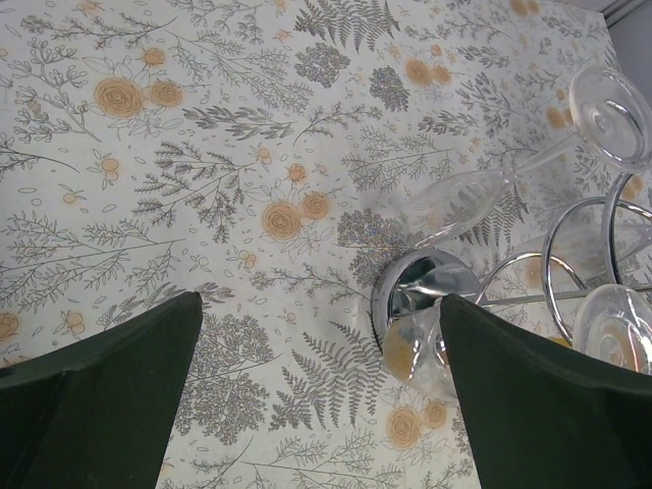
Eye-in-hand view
Operator: What depth would a depth sensor at the camera report for pixel (470, 74)? (in cm)
Robot: Somewhere near 55.9 cm.
Operator: Checking: how far is pixel (45, 422) from my camera right now? (in cm)
Robot: Roughly 6.7 cm.
Operator: Roughly how much farther back than pixel (371, 249) is pixel (395, 67)? (in cm)
Robot: 7.6 cm farther.
Operator: Estimate how far pixel (45, 422) lies from pixel (395, 67) in the physical scene. (in cm)
Robot: It's about 52.5 cm.
Operator: Can you tell how far pixel (21, 336) is from the camera? (in cm)
Robot: Approximately 28.6 cm.
Operator: From the camera, how far is pixel (161, 91)? (in cm)
Robot: 37.0 cm from the camera.
Operator: please estimate depth for pixel (416, 45)
(in cm)
Robot: 52.6 cm.
